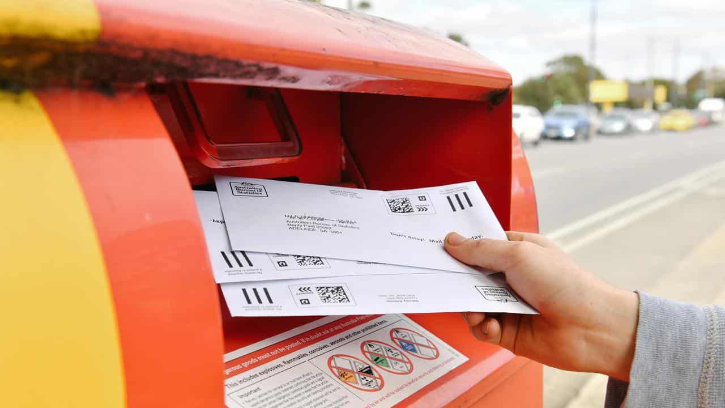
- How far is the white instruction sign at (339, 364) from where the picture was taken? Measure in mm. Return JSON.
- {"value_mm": 626}
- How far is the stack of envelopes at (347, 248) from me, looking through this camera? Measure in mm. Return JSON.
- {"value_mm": 628}
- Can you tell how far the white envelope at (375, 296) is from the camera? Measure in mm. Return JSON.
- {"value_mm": 596}
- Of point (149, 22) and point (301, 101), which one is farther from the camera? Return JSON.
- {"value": "point (301, 101)"}
